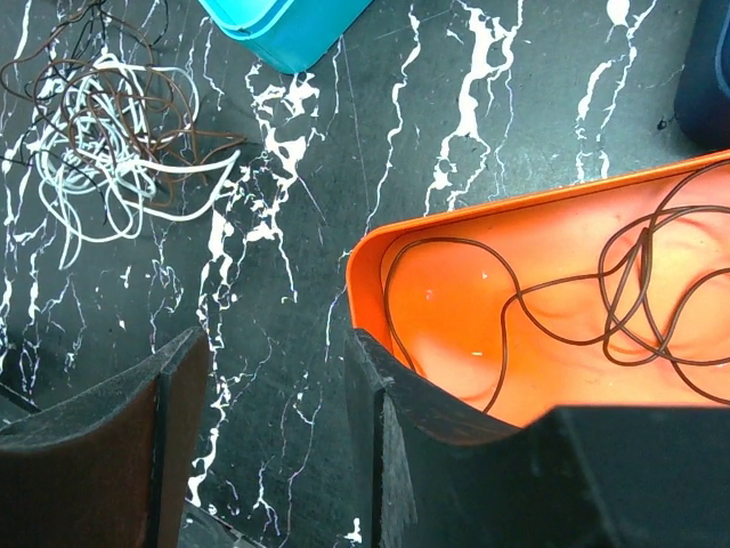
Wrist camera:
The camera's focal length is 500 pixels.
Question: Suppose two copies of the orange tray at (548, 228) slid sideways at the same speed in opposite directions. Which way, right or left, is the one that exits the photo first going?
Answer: Right

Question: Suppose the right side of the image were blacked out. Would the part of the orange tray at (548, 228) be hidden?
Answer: Yes

